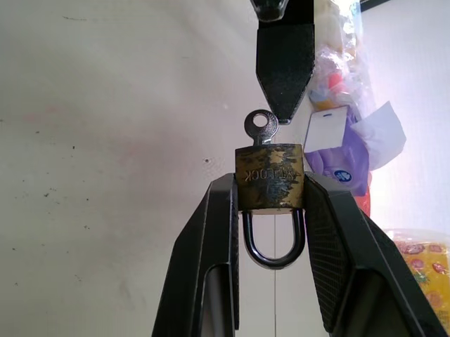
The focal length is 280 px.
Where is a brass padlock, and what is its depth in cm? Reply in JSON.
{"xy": [269, 168], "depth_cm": 9.2}
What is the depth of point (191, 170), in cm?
22.7
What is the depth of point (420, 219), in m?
0.600
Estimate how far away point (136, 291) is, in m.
0.167
